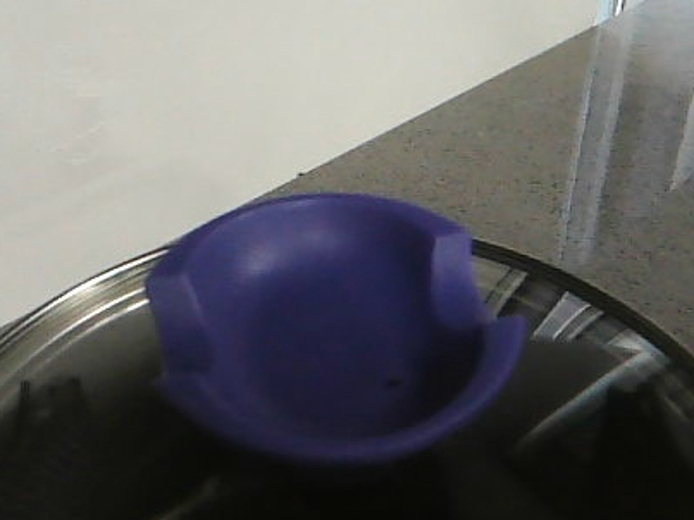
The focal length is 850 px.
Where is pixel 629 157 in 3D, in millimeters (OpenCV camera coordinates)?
(182, -66, 544)

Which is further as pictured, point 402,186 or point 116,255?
point 402,186

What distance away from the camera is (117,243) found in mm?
442

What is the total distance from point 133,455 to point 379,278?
96mm

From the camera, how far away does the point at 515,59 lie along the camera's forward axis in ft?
2.121

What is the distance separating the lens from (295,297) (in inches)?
5.72

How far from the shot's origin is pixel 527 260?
216 mm

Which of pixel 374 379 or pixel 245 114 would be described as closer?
pixel 374 379

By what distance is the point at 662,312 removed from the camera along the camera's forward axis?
0.428 meters

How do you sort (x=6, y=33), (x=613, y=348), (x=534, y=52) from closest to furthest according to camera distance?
(x=613, y=348) → (x=6, y=33) → (x=534, y=52)

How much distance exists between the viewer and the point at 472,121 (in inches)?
22.79

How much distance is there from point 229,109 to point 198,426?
1.166 ft

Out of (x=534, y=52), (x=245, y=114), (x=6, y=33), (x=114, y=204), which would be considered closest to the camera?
(x=6, y=33)

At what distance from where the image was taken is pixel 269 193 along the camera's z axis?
0.508 metres

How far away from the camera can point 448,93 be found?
602 mm

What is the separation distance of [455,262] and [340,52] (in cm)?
37.9

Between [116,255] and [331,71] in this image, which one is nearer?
[116,255]

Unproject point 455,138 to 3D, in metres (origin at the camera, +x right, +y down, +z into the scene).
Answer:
(0.072, -0.081, 0.560)

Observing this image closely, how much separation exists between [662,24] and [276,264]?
664 millimetres

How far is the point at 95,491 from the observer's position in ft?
0.352

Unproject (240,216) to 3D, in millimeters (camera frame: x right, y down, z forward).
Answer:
(-19, -8, 148)

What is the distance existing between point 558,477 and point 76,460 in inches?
4.50

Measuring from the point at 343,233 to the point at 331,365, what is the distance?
0.025 m
